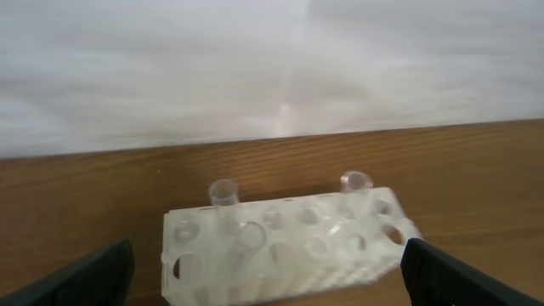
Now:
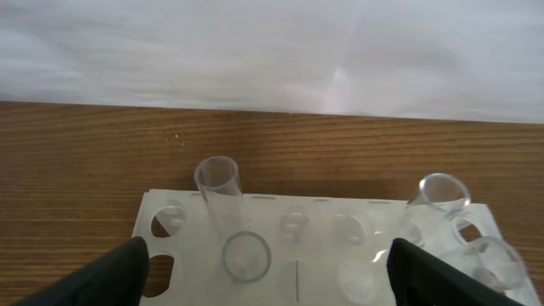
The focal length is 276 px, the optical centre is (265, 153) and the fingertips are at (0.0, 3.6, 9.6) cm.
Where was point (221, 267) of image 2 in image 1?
[230, 253]
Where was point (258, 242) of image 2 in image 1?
[258, 228]
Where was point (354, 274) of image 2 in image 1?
[315, 244]
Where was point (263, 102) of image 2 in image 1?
[228, 134]
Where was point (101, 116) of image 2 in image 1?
[85, 162]
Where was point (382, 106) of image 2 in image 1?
[319, 126]
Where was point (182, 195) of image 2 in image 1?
[192, 211]
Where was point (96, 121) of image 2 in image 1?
[81, 168]
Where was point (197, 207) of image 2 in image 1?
[205, 218]
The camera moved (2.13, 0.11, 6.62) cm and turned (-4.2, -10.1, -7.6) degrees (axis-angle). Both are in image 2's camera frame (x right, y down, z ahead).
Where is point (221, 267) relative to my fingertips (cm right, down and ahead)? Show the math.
Match in image 1: (230, 253)
Lens distortion: small
Without the rotation = (230, 253) rotated by (4.2, 10.1, 7.6) degrees = (268, 228)
Parallax in x = 268 - 221 = 47 px
Pixels from centre = 268 - 265 = 3 px
Depth = (focal length * move right - pixels from centre * move ahead) / parallax = (276 * 2.13 - 3 * 6.62) / 47 = (587.88 - 19.86) / 47 = 568.02 / 47 = 12.1 cm
Right of the camera = (x - centre x) * depth / focal length = (221 - 265) * 12.1 / 276 = -1.9 cm
Down from the camera = (y - centre y) * depth / focal length = (267 - 153) * 12.1 / 276 = 5.0 cm
Offset = (right, down, depth) - fingertips = (-1.9, 5.0, 12.1) - (0.0, 3.6, 9.6) = (-1.9, 1.4, 2.5) cm
Between the fingers? no
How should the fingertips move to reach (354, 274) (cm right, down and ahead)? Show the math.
Match in image 1: (315, 244)
Lens distortion: small
Without the rotation = (315, 244) rotated by (4.2, 10.1, 7.6) degrees = (354, 235)
Parallax in y = 235 - 274 = -39 px
Pixels from centre = 235 - 153 = 82 px
Depth = (focal length * move down - pixels from centre * move ahead) / parallax = (276 * 0.11 - 82 * 6.62) / (-39) = (30.36 - 542.84) / (-39) = -512.48 / (-39) = 13.1 cm
Right of the camera = (x - centre x) * depth / focal length = (354 - 265) * 13.1 / 276 = 4.2 cm
Down from the camera = (y - centre y) * depth / focal length = (274 - 153) * 13.1 / 276 = 5.7 cm
Offset = (right, down, depth) - fingertips = (4.2, 5.7, 13.1) - (0.0, 3.6, 9.6) = (4.2, 2.1, 3.5) cm
Between the fingers? no
